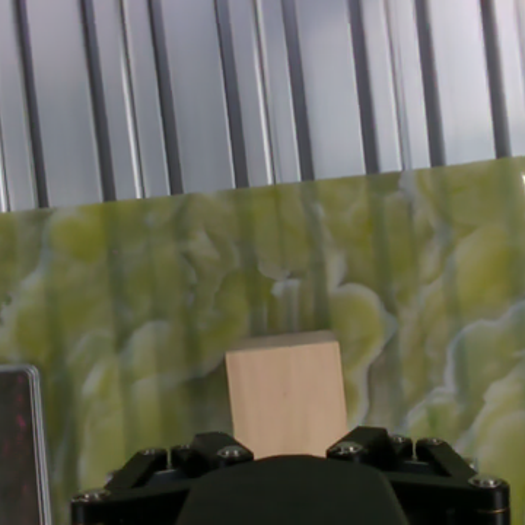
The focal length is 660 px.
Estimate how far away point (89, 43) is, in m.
0.40
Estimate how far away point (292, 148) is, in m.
0.40
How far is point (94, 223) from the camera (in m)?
0.39
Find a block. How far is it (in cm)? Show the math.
Location: (283, 366)
Edge pixels: (231, 402), (343, 391)
Apparent size = √((343 − 231)² + (402 − 391)²) = 113 px
Actual size ≈ 5.8 cm
Distance = focal length × actual size ÷ apparent size = 660 × 5.8 ÷ 113 = 33.9 cm
